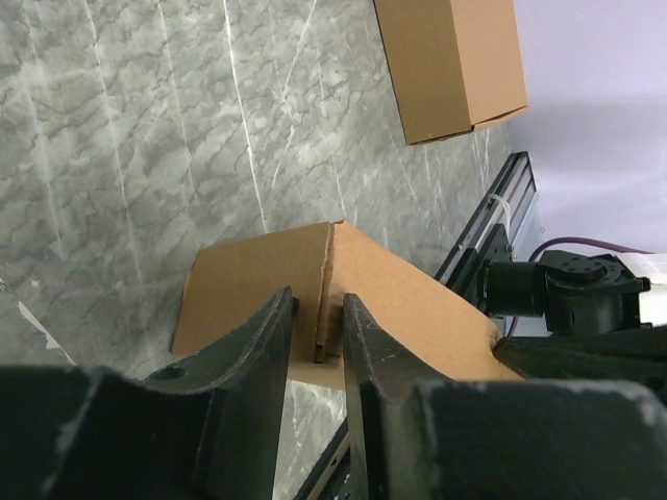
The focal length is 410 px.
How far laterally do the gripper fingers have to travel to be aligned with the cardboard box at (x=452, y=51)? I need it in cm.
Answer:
9.8 right
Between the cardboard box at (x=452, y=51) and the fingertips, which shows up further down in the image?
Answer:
the fingertips
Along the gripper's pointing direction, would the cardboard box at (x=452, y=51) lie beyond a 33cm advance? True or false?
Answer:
false
